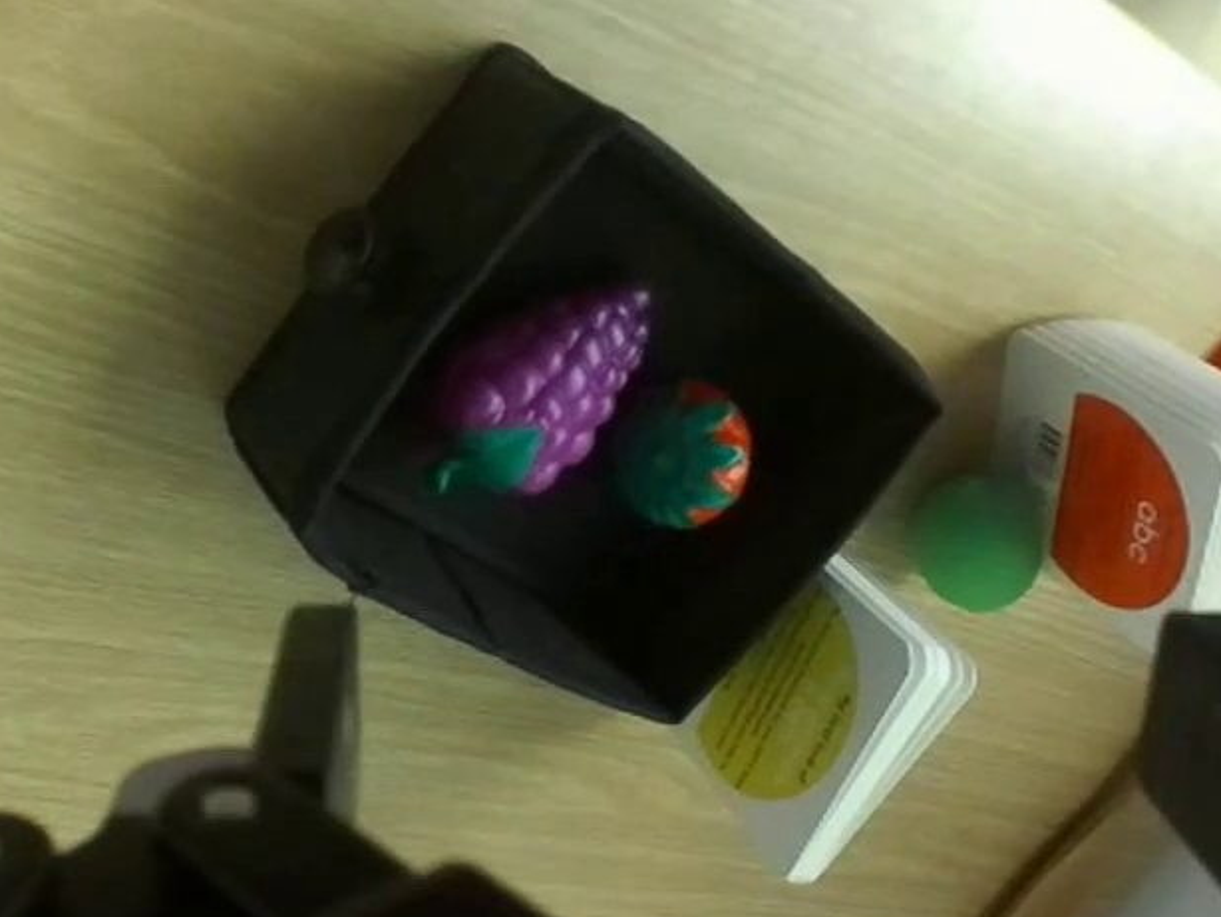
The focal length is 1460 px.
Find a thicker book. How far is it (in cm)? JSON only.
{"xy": [1130, 478], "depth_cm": 50.4}
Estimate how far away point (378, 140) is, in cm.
40.1
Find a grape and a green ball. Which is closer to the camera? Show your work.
Grape: at (553, 372), depth ≈ 41.0 cm
Green ball: at (975, 544), depth ≈ 54.4 cm
Depths: 41.0 < 54.4
Closer: grape
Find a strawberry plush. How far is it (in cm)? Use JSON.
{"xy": [712, 454], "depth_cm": 44.7}
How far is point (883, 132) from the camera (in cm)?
46.5
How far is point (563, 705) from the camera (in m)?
0.548
